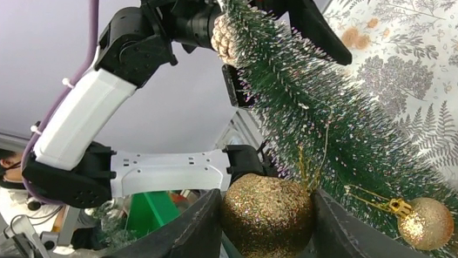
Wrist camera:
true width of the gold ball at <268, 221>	36 mm
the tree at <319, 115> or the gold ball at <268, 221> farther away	The tree
